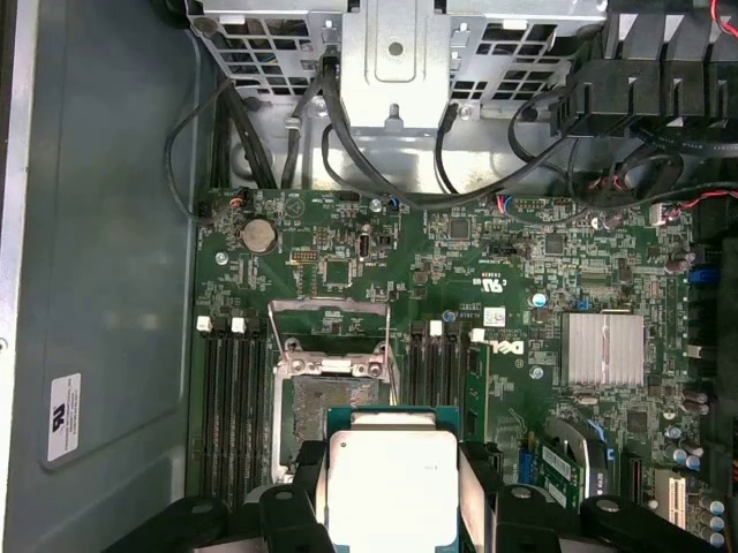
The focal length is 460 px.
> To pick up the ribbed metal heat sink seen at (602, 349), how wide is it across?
4.7 centimetres
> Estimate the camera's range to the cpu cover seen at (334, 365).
27.2 centimetres
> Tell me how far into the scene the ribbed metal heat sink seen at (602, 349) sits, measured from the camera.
26.4 centimetres
